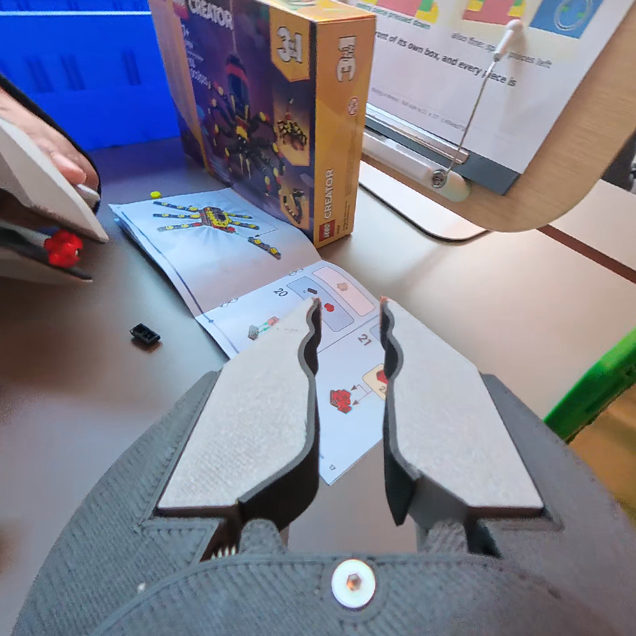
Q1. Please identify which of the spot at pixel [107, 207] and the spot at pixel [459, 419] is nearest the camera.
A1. The spot at pixel [459, 419].

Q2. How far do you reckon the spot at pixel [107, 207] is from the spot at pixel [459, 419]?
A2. 13.0 inches.

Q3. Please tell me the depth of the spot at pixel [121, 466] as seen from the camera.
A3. 2.8 inches.

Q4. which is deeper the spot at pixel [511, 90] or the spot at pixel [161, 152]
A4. The spot at pixel [161, 152].

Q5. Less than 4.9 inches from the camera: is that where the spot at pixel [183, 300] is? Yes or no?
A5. No.

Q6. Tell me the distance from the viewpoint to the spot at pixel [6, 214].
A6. 8.5 inches.

